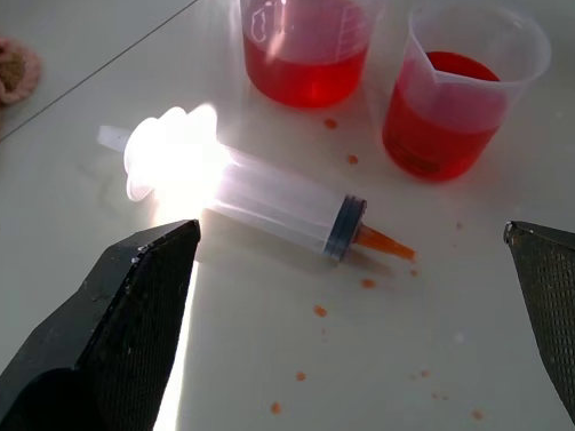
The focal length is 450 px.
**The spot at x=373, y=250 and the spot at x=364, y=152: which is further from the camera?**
spot at x=364, y=152

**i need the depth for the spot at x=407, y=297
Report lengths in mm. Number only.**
240

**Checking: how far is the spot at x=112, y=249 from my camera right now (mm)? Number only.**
80

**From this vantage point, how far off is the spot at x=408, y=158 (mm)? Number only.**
271

